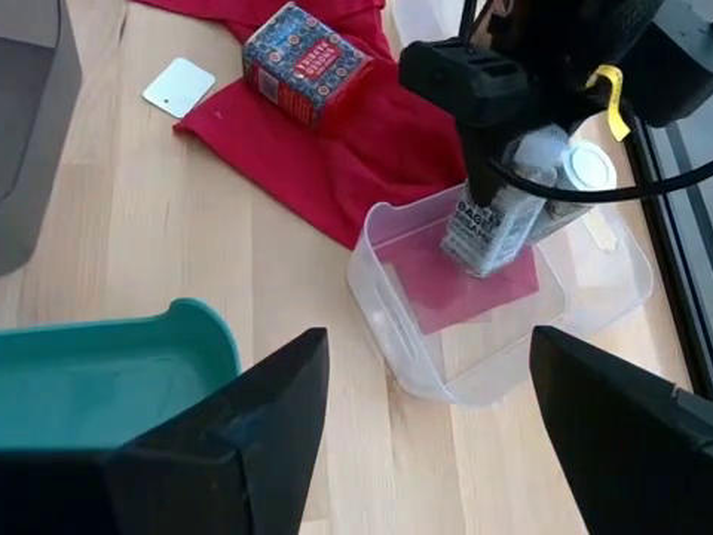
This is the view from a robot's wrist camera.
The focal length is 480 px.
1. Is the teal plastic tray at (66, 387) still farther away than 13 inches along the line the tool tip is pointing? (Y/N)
N
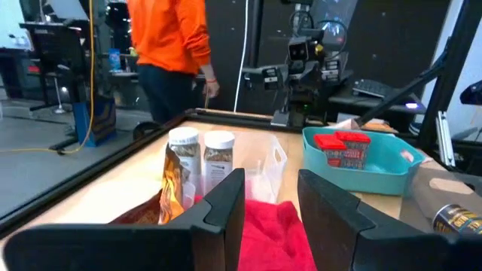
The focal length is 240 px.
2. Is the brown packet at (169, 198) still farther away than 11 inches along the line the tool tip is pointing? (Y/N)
N
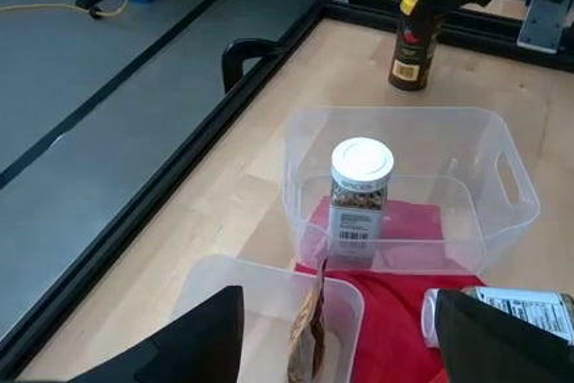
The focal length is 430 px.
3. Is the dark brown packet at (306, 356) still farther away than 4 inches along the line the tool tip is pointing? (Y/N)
Y
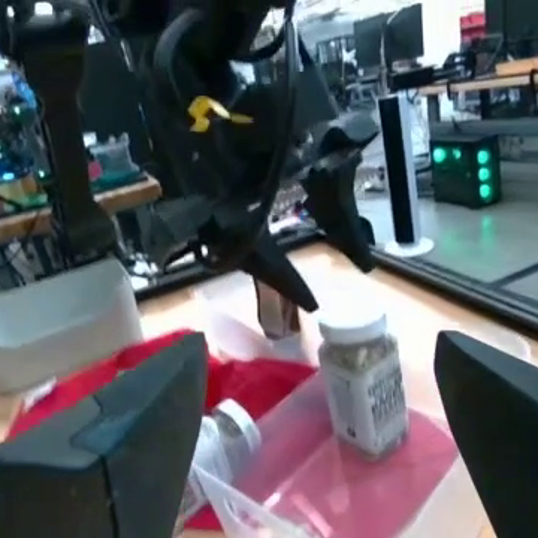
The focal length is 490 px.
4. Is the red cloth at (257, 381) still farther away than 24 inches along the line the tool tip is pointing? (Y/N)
N
